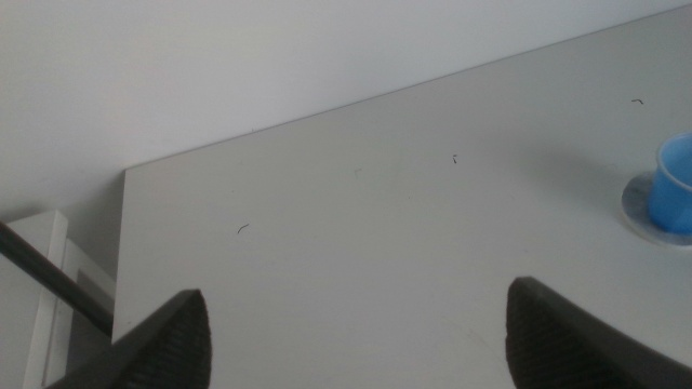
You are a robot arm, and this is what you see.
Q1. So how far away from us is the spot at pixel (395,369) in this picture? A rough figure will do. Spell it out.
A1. Forty-four centimetres

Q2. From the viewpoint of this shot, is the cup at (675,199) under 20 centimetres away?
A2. No

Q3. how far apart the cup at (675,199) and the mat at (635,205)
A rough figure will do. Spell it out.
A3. Seven centimetres

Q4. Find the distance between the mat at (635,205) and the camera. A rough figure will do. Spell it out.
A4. Forty-nine centimetres

